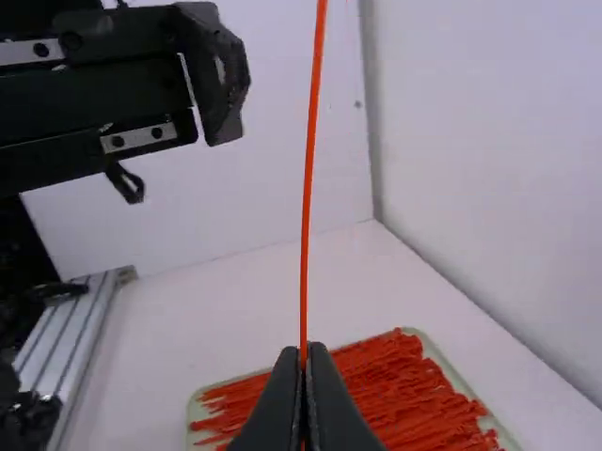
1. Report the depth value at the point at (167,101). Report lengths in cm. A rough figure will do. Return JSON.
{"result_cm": 19}
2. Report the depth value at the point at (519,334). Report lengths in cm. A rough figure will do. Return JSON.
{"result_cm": 59}
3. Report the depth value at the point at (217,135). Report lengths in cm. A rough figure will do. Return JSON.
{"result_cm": 17}
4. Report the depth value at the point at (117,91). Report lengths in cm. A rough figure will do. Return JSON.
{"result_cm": 18}
